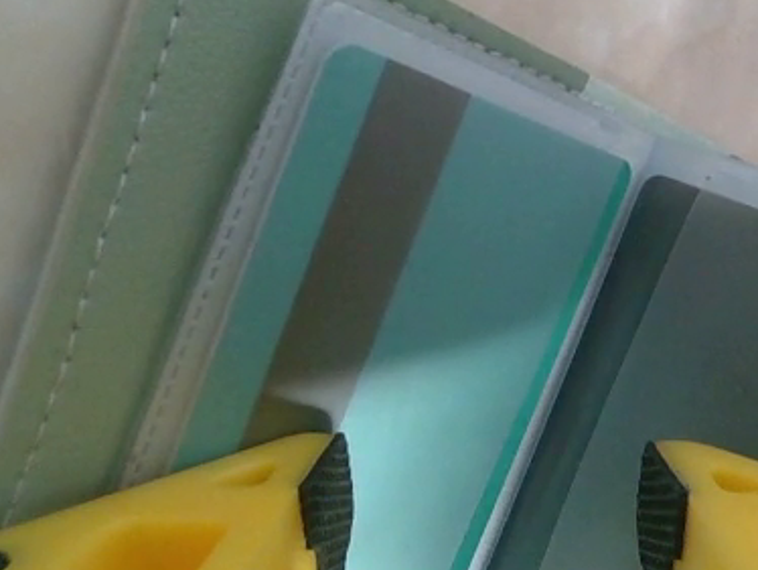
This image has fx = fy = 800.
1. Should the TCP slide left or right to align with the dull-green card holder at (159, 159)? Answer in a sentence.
To grasp the dull-green card holder at (159, 159), the jaws have to slide left.
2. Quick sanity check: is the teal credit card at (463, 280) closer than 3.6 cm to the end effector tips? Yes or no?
yes
